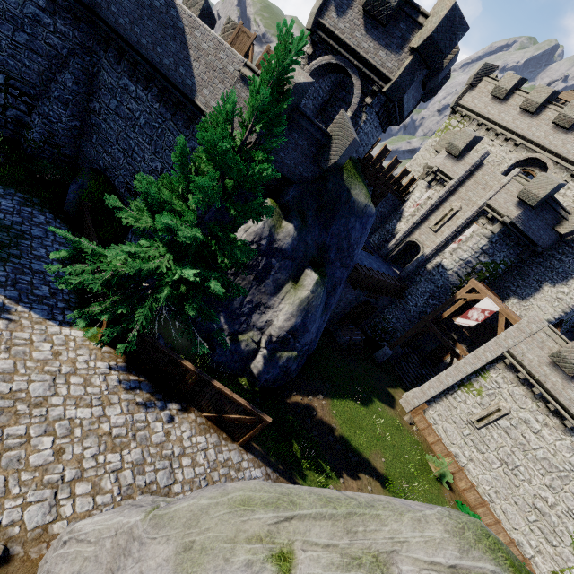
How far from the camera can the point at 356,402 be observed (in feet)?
61.3

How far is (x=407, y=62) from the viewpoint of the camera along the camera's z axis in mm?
12750

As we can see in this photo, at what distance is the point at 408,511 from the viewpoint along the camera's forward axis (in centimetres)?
347

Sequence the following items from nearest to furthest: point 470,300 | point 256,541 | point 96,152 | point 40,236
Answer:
point 256,541 < point 40,236 < point 96,152 < point 470,300

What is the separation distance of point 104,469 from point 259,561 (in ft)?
18.4

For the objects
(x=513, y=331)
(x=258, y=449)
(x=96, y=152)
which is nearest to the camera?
(x=258, y=449)

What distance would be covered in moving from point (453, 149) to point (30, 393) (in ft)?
95.3

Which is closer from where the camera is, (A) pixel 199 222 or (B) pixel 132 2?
(A) pixel 199 222

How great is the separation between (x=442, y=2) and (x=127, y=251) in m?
15.7

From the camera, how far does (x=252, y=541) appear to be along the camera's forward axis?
3.61m

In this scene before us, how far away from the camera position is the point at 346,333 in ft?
75.2

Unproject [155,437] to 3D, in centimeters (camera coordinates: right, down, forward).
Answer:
(-388, 444, 848)

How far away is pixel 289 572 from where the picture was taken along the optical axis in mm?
3357

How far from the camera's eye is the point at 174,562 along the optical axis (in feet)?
12.2

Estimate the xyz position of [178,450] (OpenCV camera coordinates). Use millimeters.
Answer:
(-3313, 4977, 8727)

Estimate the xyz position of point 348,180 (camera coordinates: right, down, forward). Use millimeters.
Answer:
(3231, -5589, 15094)

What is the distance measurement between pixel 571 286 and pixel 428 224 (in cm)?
1088

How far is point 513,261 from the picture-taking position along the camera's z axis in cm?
2236

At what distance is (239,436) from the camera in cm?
1055

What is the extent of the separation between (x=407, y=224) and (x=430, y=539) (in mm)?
25494

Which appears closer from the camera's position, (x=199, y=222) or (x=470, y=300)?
(x=199, y=222)

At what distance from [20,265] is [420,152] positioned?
33599mm

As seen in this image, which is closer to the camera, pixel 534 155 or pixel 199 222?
pixel 199 222
